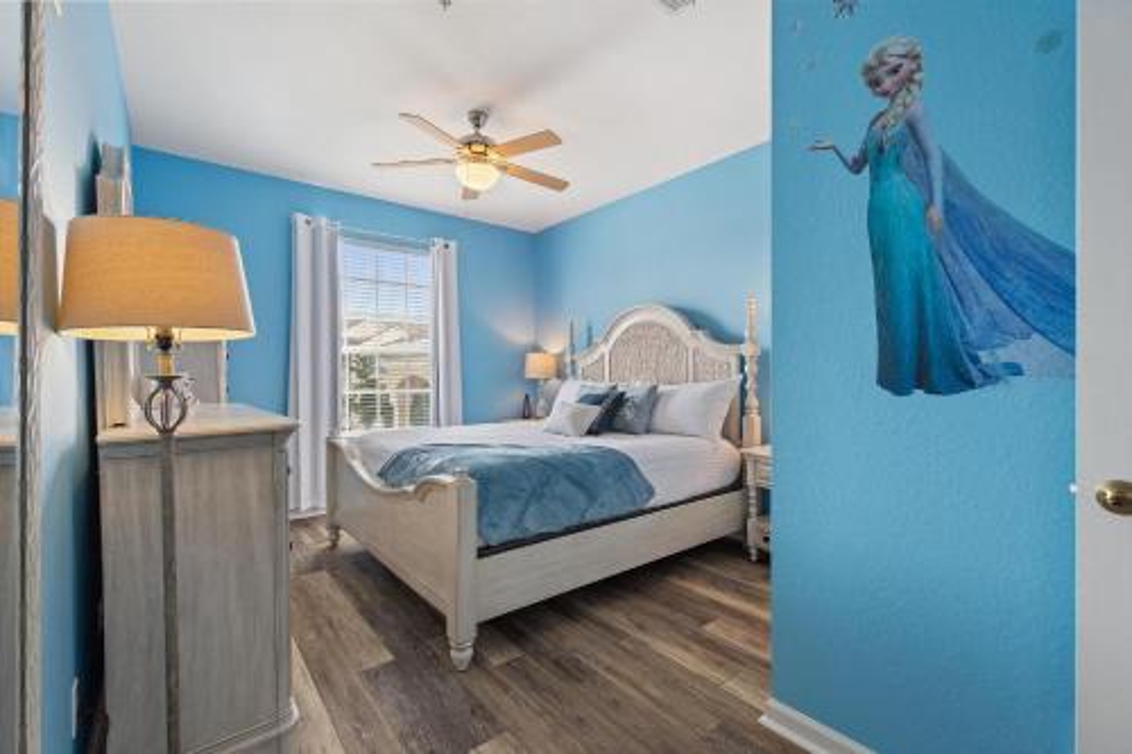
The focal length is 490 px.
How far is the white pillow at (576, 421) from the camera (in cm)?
331.4
